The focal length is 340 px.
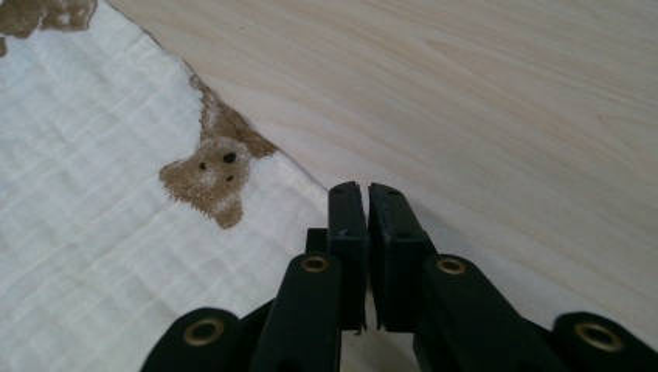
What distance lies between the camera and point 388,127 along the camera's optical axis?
0.432 ft

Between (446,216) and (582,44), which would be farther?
(582,44)

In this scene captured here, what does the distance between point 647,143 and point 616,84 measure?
0.088ft

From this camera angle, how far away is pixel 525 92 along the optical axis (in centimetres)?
13.3

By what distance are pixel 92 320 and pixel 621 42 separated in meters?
0.23

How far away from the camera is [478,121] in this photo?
12.9 centimetres

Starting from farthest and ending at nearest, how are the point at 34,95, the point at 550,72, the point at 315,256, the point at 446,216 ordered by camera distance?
the point at 34,95 > the point at 550,72 > the point at 446,216 > the point at 315,256

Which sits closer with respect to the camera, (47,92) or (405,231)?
(405,231)

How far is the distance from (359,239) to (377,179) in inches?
2.07

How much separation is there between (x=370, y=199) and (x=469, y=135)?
0.06 m

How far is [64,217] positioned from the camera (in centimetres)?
12.8

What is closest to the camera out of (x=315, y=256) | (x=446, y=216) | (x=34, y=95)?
(x=315, y=256)

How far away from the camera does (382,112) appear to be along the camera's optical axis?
0.14 metres

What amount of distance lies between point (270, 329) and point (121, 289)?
0.290 ft

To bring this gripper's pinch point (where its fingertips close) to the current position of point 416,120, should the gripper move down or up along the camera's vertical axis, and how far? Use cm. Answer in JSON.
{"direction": "up", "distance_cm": 3.2}

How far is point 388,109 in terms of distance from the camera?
13.5cm

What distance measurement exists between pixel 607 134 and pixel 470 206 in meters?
0.06

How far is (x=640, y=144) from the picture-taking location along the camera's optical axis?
0.391 feet

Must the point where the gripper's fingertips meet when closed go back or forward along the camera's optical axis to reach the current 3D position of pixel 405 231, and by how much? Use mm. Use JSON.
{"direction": "back", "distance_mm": 38}

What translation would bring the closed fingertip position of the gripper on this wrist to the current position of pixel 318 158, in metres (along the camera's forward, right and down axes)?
(0.016, -0.012, -0.017)

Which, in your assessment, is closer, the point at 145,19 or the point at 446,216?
the point at 446,216

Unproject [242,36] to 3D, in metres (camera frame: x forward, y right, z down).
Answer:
(0.160, -0.041, -0.071)

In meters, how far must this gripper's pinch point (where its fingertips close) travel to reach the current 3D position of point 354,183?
0.01

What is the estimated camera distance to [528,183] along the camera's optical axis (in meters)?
0.12

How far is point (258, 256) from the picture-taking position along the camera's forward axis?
0.12 metres

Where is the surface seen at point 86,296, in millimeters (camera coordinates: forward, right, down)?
(114, -83, 38)

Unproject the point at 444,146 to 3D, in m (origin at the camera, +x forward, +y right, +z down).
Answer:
(0.126, 0.043, -0.015)
